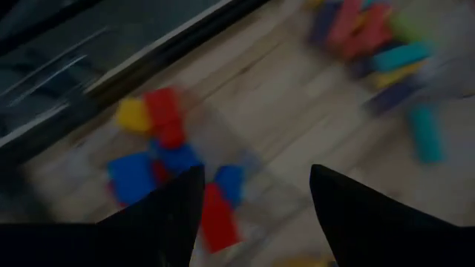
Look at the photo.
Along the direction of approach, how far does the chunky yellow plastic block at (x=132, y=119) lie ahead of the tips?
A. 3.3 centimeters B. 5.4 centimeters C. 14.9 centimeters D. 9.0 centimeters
C
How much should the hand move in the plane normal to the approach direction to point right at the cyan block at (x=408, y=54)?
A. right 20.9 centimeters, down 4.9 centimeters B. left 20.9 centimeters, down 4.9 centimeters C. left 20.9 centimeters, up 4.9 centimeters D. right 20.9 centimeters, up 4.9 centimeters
D
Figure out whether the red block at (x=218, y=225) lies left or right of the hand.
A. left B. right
A
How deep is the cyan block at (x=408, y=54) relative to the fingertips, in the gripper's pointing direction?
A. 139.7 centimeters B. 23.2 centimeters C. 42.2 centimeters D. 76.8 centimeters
B
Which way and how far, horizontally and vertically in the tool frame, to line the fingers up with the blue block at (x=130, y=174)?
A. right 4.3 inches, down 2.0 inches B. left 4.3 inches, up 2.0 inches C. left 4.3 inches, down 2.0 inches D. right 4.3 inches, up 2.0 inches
C
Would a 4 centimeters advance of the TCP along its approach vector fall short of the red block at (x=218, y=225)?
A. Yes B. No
A
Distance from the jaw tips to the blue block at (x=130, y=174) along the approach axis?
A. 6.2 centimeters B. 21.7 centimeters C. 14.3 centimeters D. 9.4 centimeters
D
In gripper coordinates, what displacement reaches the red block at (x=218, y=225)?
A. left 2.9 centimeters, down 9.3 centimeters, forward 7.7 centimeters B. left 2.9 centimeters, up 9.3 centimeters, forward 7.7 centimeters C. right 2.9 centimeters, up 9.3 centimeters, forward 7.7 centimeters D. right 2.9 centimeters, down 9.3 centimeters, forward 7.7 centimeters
A
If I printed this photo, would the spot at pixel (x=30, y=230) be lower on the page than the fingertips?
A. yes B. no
A
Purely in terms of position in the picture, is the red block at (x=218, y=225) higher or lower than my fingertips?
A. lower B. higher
A
